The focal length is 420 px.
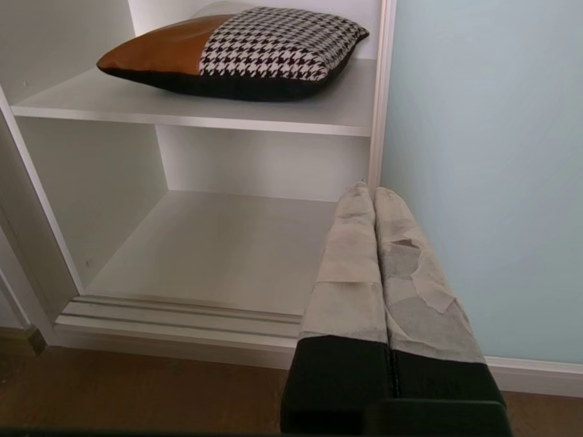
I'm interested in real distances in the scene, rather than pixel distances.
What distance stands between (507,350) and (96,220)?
1019mm

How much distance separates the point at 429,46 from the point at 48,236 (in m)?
0.882

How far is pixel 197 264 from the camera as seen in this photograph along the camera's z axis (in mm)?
1136

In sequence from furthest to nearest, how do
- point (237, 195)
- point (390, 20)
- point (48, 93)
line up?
point (237, 195)
point (48, 93)
point (390, 20)

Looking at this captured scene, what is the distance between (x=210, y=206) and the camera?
135.6 cm

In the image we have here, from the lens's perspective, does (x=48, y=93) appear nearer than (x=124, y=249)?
Yes

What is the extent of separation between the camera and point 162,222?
1.303m

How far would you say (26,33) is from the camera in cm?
82.4

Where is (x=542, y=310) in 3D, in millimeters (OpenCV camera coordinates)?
(480, 176, 746)

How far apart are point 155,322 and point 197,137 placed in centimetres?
57.0

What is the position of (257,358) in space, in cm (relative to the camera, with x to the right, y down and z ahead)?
(-7.2, 31.5, 94.4)

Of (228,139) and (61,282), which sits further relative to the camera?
(228,139)

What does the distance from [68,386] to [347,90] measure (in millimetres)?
883

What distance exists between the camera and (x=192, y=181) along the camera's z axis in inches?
55.68

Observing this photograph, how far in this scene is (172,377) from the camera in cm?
95.9

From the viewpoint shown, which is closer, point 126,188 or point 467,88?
point 467,88

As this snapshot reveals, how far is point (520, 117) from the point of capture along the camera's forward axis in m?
0.554

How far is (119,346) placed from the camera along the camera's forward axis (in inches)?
39.98

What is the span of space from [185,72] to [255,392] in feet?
2.178

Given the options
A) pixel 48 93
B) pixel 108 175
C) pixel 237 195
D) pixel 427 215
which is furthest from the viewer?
pixel 237 195

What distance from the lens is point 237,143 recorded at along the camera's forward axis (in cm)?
129.1

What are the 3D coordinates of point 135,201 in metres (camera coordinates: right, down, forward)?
(-0.451, -0.051, 1.271)

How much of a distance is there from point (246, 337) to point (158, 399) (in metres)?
0.225
